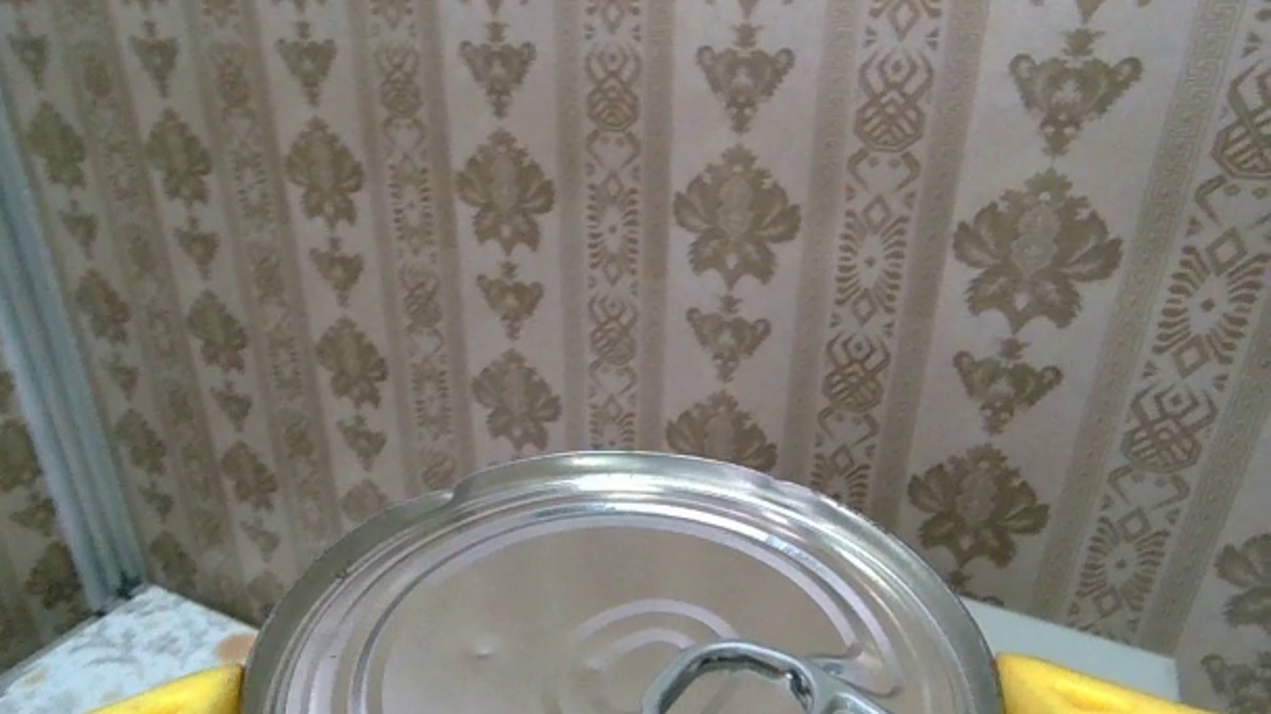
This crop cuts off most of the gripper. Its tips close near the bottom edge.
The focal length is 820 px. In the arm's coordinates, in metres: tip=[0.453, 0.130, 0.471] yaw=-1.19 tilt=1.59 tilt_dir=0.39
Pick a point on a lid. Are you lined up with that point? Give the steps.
Lid: at (462, 673)
Where the gripper would land if it went straight down: (619, 710)
Offset right in the image ≈ -0.018 m
Offset up in the image ≈ 0.001 m
Image right, in the arm's axes = (cos(yaw), sin(yaw)) = (cos(-1.19), sin(-1.19)) = (0.372, -0.928)
Image up, in the arm's axes = (-sin(yaw), cos(yaw)) = (0.928, 0.372)
Move = offset right * image right + offset up * image up = -0.018 * (0.372, -0.928) + 0.001 * (0.928, 0.372) = (-0.006, 0.017) m
New position = tip + move = (0.453, 0.130) + (-0.006, 0.017) = (0.447, 0.147) m
Distance to move = sqrt((-0.006)^2 + 0.017^2) = 0.018 m
Lined up (within 0.02 m)? 0.018 < 0.02, so yes
